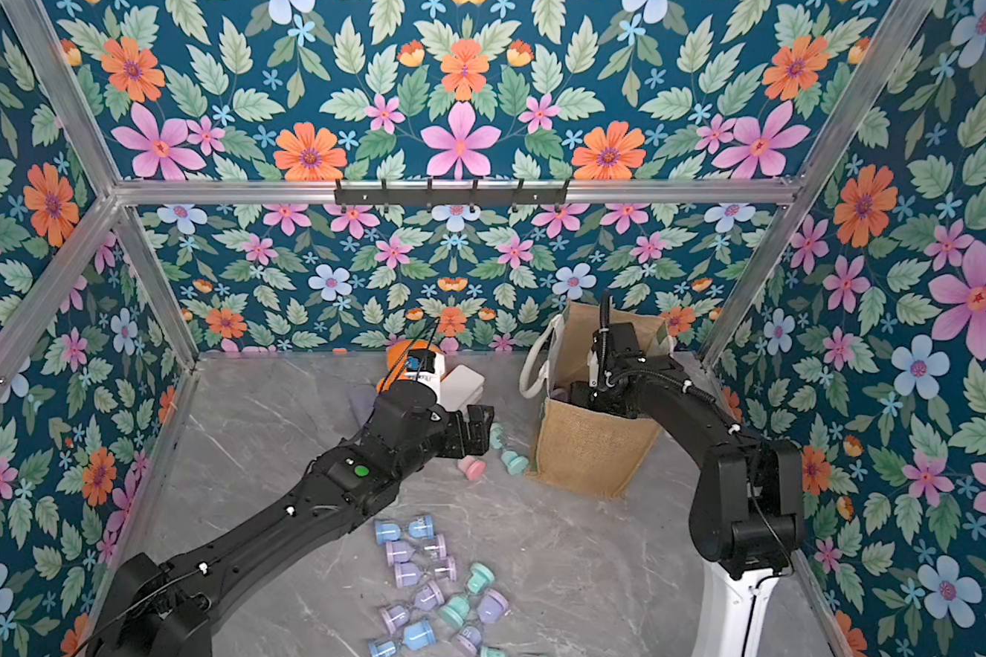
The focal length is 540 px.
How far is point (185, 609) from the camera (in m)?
0.428
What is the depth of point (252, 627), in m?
0.859
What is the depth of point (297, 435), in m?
1.094
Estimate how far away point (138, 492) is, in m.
1.066
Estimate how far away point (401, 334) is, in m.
1.226
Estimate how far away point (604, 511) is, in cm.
98.5
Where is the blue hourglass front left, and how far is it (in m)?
(373, 645), 0.807 m
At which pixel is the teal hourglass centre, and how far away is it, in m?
(481, 576), 0.883 m
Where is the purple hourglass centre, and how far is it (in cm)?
(395, 616), 83.2 cm
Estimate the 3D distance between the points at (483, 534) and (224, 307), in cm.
71.5
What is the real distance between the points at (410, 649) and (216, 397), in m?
0.672
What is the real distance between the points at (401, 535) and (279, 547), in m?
0.463
